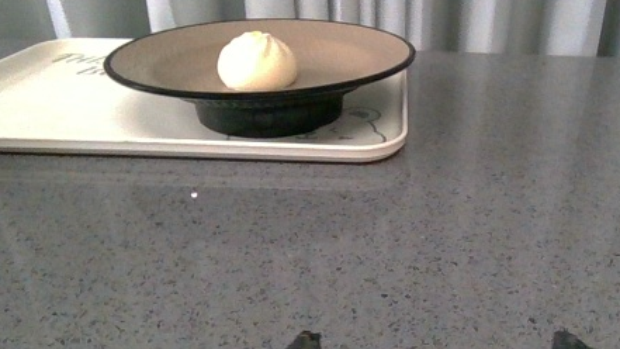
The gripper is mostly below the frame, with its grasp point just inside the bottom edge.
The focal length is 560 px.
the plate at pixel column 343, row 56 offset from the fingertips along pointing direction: 15.9 inches.
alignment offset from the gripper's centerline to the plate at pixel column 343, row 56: Left: 1.6 inches; down: 1.8 inches.
